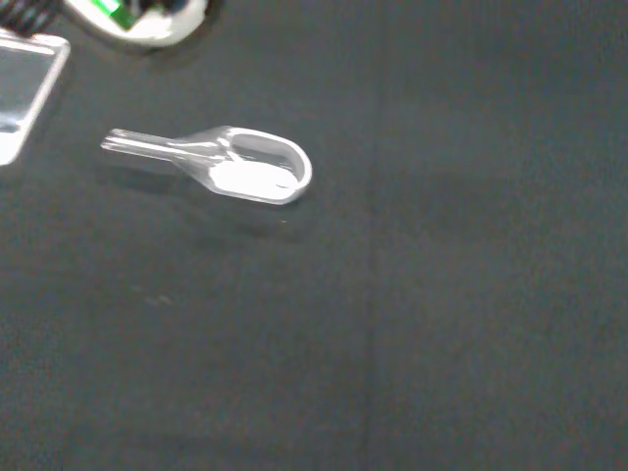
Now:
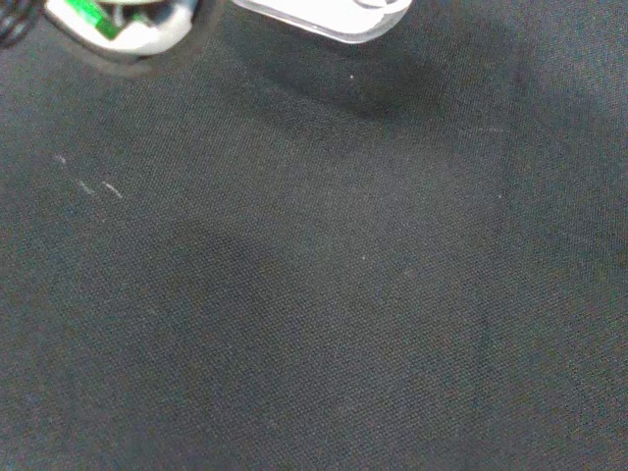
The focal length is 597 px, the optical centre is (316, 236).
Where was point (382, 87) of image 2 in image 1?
[302, 221]
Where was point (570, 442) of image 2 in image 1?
[425, 391]
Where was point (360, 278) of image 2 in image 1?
[304, 324]
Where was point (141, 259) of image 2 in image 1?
[188, 331]
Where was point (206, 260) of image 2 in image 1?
[222, 326]
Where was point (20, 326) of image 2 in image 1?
[131, 373]
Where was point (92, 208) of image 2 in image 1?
[158, 309]
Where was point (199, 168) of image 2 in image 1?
[210, 279]
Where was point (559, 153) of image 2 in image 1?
[403, 243]
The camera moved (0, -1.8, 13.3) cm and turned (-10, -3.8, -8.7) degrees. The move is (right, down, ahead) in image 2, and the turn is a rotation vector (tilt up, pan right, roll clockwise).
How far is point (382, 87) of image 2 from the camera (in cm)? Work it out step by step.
Same point in image 1: (302, 221)
Lens distortion: small
With the camera's turn undone = (302, 221) rotated by (10, 3.8, 8.7) degrees = (352, 117)
Disparity in x = 352 - 382 = -30 px
Pixels from centre = 352 - 316 = 36 px
Depth = (focal length * move right - pixels from centre * move ahead) / disparity = (597 * 0 - 36 * 13.3) / (-30) = (0 - 478.8) / (-30) = -478.8 / (-30) = 16.0 cm
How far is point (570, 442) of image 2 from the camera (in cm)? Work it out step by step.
Same point in image 1: (425, 391)
Lens distortion: small
With the camera's turn undone = (425, 391) rotated by (10, 3.8, 8.7) degrees = (446, 302)
Disparity in y = 302 - 442 = -140 px
Pixels from centre = 302 - 236 = 66 px
Depth = (focal length * move down - pixels from centre * move ahead) / disparity = (597 * (-1.8) - 66 * 13.3) / (-140) = (-1074.6 - 877.8) / (-140) = -1952.4 / (-140) = 13.9 cm
